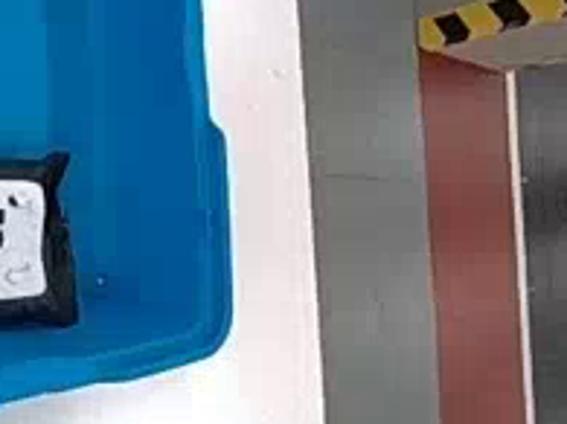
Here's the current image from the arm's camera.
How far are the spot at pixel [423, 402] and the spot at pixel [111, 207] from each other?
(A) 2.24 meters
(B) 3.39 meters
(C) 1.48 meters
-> A
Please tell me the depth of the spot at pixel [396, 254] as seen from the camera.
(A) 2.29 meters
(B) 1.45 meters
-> A
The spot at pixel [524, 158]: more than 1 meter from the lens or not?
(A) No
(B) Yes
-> B
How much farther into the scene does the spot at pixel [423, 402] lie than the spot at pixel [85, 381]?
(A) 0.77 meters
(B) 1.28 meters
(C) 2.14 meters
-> C
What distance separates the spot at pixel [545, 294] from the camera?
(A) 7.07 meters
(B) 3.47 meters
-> B
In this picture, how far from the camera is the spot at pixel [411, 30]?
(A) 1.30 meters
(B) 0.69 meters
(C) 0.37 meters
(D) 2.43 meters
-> D
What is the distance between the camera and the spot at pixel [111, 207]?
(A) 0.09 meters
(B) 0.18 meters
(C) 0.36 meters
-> C
